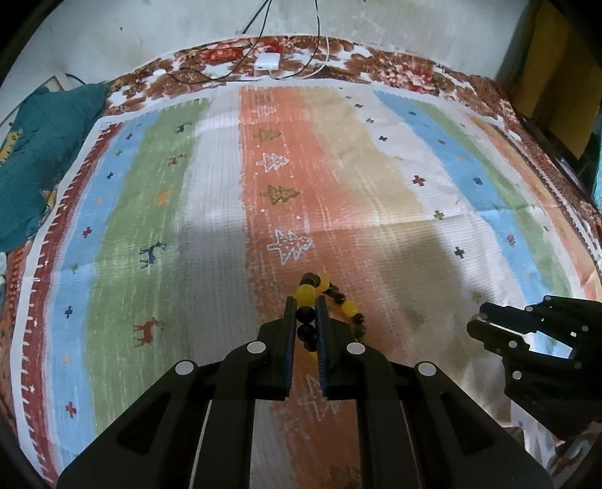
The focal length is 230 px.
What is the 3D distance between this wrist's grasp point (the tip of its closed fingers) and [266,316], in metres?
0.065

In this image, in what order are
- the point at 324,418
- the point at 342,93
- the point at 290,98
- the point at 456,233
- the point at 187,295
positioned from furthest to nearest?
1. the point at 342,93
2. the point at 290,98
3. the point at 456,233
4. the point at 187,295
5. the point at 324,418

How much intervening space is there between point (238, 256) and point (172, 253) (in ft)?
0.230

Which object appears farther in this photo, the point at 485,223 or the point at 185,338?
the point at 485,223

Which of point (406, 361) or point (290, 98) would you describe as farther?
point (290, 98)

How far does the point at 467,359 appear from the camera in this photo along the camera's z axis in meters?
0.166

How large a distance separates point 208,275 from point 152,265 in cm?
6.6

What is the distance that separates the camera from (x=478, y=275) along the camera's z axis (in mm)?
216

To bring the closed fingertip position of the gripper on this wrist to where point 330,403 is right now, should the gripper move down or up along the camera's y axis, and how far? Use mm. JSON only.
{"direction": "down", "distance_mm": 83}

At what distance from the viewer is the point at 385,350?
174 mm

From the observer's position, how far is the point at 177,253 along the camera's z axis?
205 millimetres

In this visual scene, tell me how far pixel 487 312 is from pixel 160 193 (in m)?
0.377

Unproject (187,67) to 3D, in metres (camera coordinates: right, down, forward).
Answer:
(-0.365, -0.561, 0.481)

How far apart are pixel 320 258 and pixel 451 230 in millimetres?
174

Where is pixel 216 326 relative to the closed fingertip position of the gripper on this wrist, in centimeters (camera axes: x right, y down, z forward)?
(-7.2, 3.0, 4.3)

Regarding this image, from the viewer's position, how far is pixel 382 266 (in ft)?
0.710

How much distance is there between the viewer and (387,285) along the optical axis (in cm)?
20.6

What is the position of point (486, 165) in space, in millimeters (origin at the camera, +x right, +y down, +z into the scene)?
(385, -177, 355)

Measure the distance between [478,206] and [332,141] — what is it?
251 millimetres

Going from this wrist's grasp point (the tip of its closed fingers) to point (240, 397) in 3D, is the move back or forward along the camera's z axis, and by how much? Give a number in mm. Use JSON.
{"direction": "back", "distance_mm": 81}

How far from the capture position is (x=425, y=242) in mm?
236

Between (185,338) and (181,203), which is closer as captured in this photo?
(185,338)

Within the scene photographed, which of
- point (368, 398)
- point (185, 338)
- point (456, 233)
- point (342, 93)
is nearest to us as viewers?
point (368, 398)

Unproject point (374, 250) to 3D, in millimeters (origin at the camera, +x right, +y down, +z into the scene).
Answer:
(70, 2, 226)

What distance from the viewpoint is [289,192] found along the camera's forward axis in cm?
25.9

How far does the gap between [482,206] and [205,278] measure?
38.6 cm

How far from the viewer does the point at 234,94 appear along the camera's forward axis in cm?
39.5
